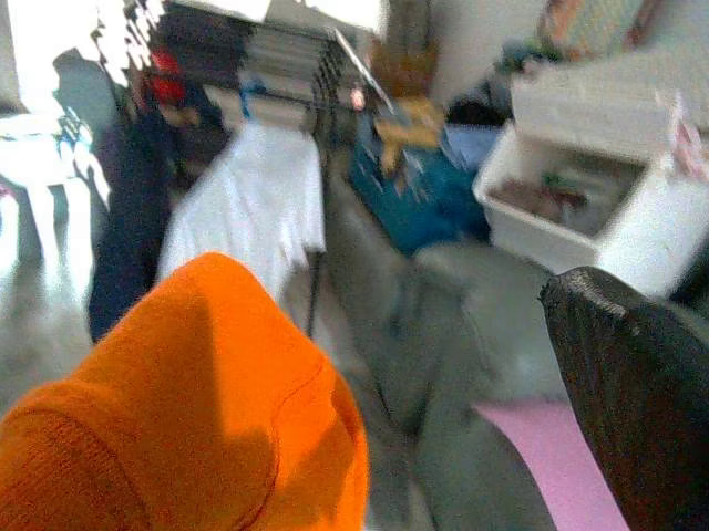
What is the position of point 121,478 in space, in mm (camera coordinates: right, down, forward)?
(-41, 38, 78)

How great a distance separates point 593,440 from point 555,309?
25 millimetres

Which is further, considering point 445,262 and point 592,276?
point 445,262

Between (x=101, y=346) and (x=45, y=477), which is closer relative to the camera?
(x=45, y=477)

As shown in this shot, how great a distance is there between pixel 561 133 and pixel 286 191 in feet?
2.00

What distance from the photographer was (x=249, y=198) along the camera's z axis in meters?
0.75

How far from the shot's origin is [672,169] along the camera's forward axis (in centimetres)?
81.7

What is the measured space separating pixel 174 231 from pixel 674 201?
92.2cm

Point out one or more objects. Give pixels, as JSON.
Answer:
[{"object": "orange cloth", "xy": [201, 410]}]

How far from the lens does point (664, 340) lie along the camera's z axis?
6.6cm

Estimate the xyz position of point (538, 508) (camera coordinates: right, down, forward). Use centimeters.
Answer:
(25.3, 34.2, 62.1)

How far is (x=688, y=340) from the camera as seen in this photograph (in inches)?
2.55

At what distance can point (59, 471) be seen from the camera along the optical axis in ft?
0.24

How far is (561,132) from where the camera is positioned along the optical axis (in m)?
0.97

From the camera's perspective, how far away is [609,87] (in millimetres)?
871

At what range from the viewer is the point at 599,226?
3.063ft

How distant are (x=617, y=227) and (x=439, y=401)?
19.46 inches

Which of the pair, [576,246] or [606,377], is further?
[576,246]
